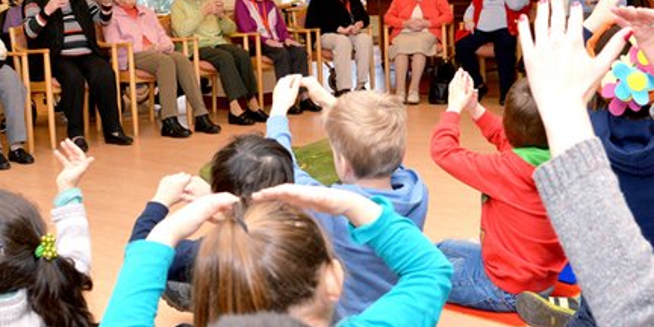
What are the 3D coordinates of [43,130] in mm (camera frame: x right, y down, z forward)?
(-2058, -237, 7145)

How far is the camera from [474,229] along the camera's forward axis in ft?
12.8

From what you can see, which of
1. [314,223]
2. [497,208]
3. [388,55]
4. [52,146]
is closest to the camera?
[314,223]

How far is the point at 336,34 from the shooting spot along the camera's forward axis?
824 cm

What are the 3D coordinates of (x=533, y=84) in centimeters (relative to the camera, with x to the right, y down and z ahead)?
(23, -9, 108)

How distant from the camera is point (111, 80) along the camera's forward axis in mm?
6513

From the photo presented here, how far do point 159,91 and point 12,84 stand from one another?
108cm

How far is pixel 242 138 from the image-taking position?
7.90 feet

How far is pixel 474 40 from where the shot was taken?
827 centimetres

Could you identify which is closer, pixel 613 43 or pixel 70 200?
pixel 613 43

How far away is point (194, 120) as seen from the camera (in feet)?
22.9

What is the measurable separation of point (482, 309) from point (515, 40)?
5574mm

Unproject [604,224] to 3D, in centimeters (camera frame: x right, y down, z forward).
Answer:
(29, 6, 99)

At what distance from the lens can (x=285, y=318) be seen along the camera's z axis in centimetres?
99

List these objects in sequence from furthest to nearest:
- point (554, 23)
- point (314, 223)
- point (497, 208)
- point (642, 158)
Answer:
point (497, 208) > point (642, 158) > point (314, 223) > point (554, 23)

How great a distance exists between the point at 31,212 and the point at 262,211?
78cm

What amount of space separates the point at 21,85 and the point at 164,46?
3.92ft

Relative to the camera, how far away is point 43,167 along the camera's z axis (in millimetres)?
5746

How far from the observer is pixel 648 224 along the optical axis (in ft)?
7.25

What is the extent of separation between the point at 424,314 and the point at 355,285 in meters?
0.93

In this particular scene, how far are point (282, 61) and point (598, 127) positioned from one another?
5558 mm

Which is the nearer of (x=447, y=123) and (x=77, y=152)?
(x=77, y=152)

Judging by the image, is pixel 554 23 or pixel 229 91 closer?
pixel 554 23
